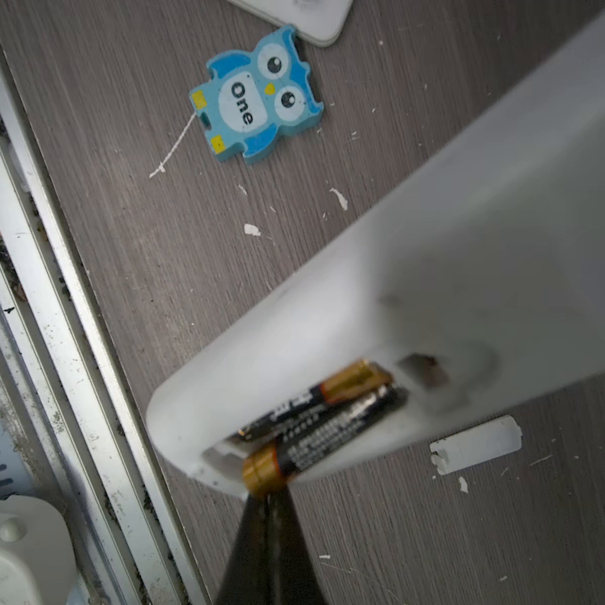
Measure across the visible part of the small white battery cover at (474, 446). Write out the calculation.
Actual size ≈ 6.5 cm
Opposite edges: (432, 462), (521, 429)
Size in the image = √((521 − 432)² + (462 − 429)²) = 95 px
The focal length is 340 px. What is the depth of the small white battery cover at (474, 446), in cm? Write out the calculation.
Distance = focal length × actual size ÷ size in the image = 340 × 6.5 ÷ 95 = 23.3 cm
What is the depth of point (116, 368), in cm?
24.2
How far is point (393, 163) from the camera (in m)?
0.216
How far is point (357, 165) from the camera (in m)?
0.217
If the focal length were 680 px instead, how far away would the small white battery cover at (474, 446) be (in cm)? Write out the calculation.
Distance = focal length × actual size ÷ size in the image = 680 × 6.5 ÷ 95 = 46.5 cm
